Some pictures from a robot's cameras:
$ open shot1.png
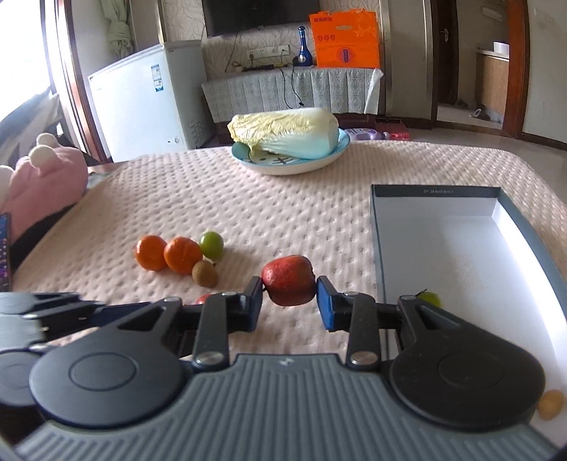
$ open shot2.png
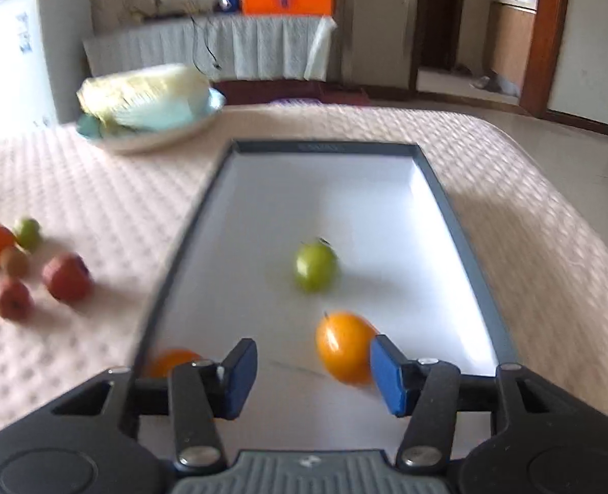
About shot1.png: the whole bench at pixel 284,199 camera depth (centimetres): 35.1
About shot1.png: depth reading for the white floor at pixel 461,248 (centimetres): 23.1
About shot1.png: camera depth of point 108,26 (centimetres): 152.1
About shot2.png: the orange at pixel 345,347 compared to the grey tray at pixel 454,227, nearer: orange
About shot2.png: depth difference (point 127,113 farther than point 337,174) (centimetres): 8.6
